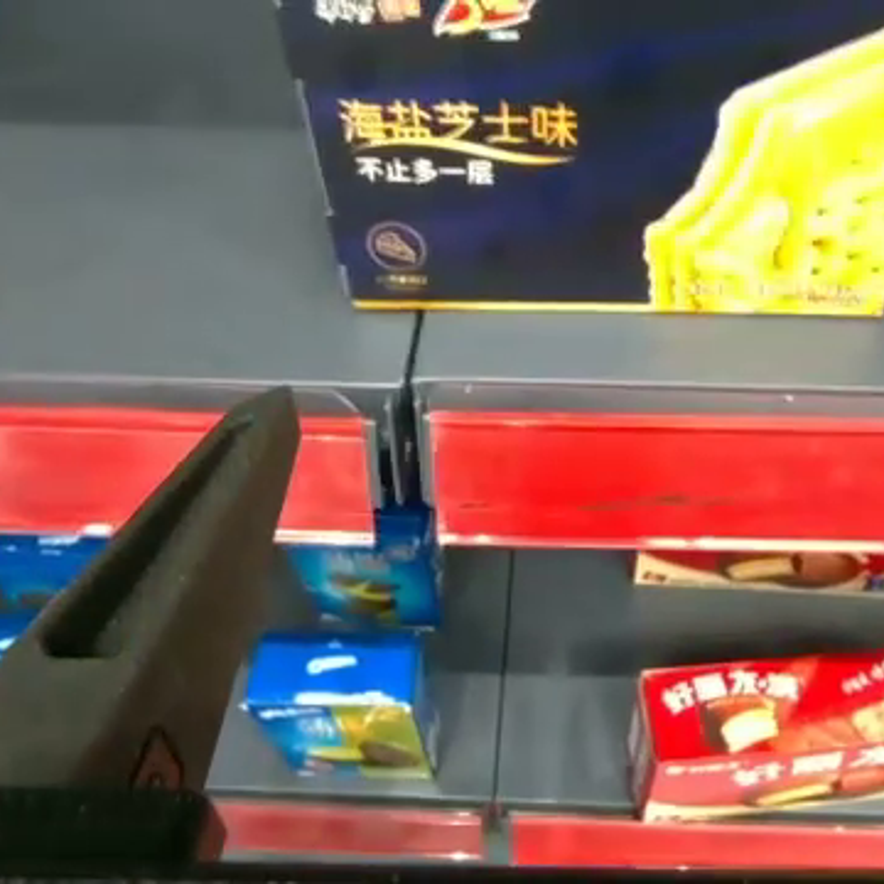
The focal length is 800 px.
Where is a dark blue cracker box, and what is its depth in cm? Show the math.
Pixel: (374, 580)
Endpoints: (293, 567), (438, 567)
Span in the image = 438 - 293 = 145 px
Physical span ≈ 9.9 cm
Distance from the camera = focal length × physical span / span in the image = 800 × 9.9 / 145 = 54.6 cm
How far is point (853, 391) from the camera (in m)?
0.221
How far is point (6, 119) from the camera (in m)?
0.315
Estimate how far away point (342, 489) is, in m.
0.230
